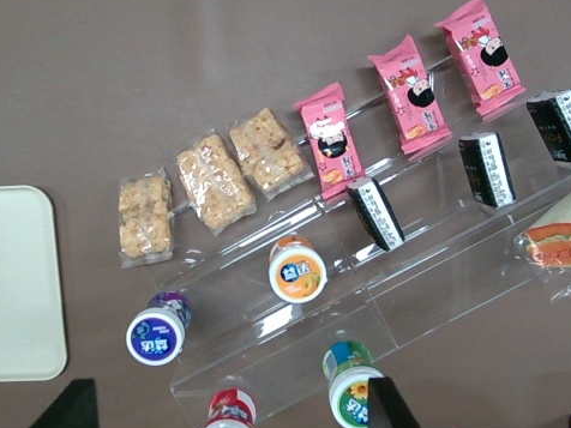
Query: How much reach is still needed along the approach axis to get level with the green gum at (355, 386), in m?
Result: 0.230
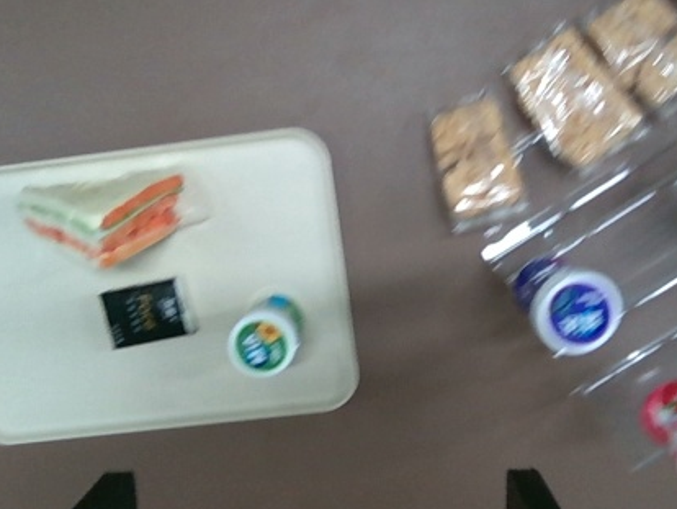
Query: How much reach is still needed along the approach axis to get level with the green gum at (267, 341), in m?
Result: 0.360
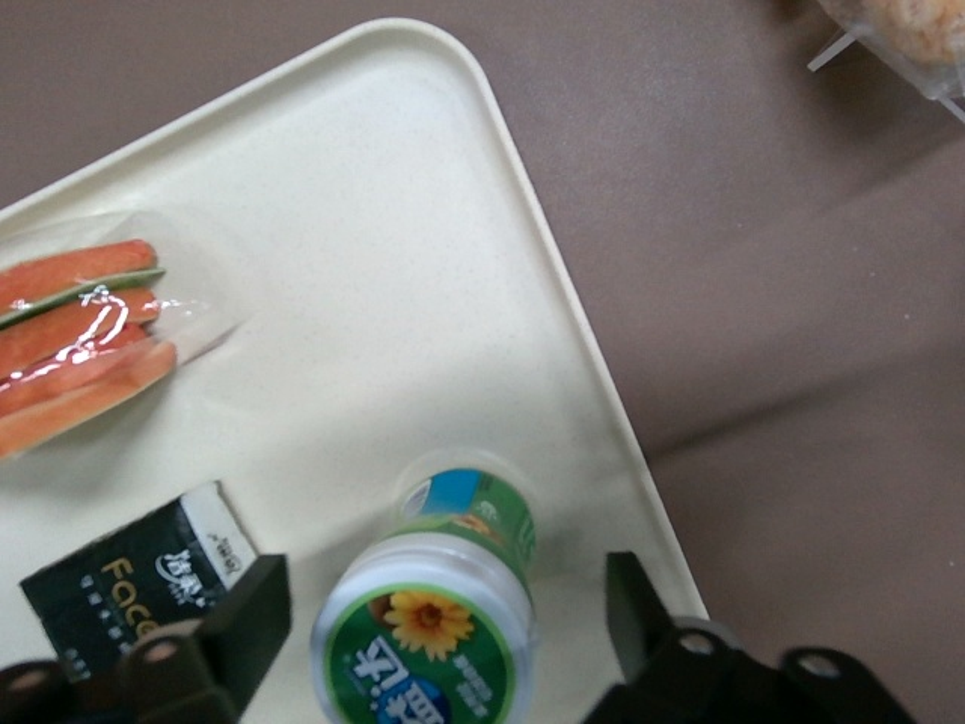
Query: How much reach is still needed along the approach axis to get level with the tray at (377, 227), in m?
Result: 0.065
